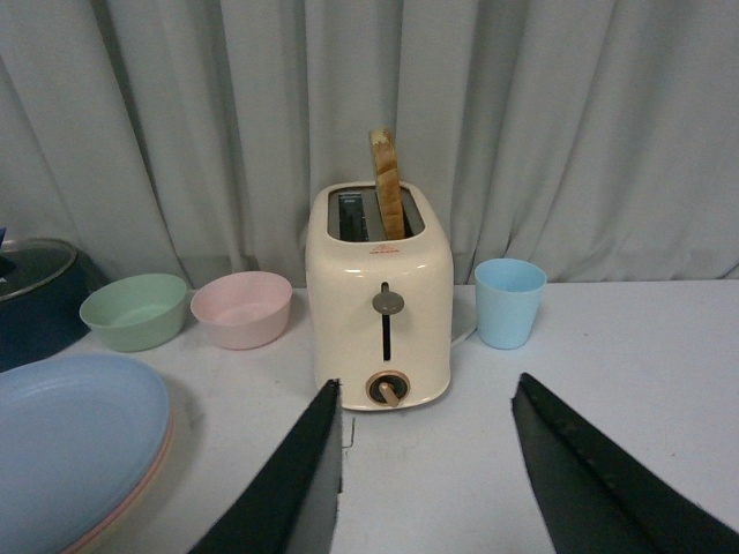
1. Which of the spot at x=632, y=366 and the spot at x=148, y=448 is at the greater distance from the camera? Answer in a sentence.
As for the spot at x=632, y=366 and the spot at x=148, y=448, the farther away is the spot at x=632, y=366.
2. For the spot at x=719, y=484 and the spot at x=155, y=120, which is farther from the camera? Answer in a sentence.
Ranking the spot at x=719, y=484 and the spot at x=155, y=120 by depth, the farther comes out as the spot at x=155, y=120.
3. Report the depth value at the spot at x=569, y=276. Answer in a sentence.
The range from the camera to the spot at x=569, y=276 is 0.628m.
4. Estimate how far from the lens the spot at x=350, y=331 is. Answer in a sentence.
From the viewpoint of this photo, the spot at x=350, y=331 is 0.379m away.
